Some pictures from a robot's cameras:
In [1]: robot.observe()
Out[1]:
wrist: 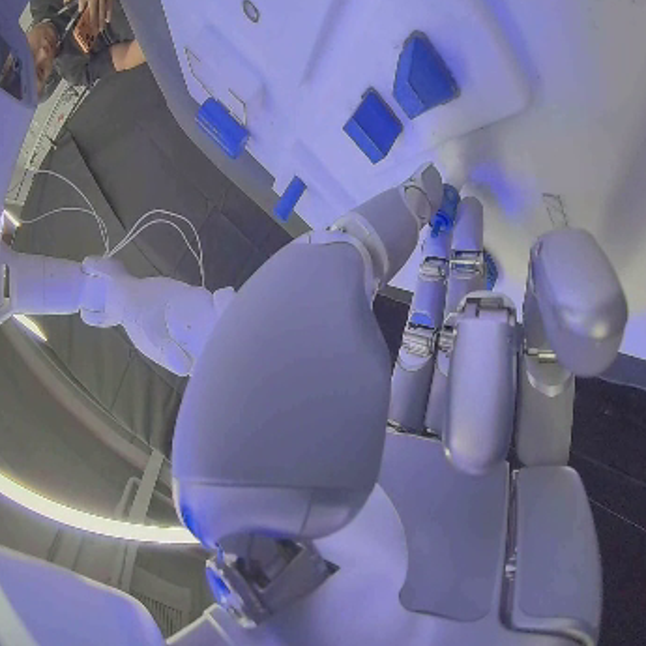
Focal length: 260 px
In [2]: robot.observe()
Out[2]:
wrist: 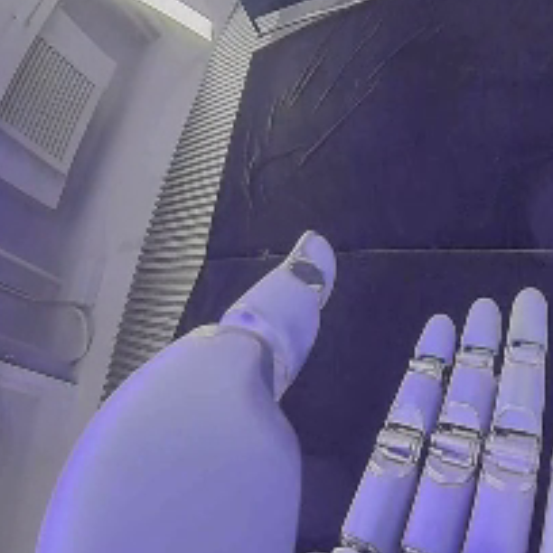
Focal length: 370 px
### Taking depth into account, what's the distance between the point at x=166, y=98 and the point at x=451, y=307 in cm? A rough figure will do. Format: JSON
{"estimate_cm": 161}

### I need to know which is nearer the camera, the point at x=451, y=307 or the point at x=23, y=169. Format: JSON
{"estimate": "point at x=451, y=307"}

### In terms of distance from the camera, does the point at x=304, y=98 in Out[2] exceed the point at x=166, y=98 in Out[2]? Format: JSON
{"estimate": false}

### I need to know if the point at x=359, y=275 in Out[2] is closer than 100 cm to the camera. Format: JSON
{"estimate": true}

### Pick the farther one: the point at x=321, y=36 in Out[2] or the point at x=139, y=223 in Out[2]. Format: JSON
{"estimate": "point at x=139, y=223 in Out[2]"}

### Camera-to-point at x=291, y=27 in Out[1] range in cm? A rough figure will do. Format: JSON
{"estimate_cm": 9}

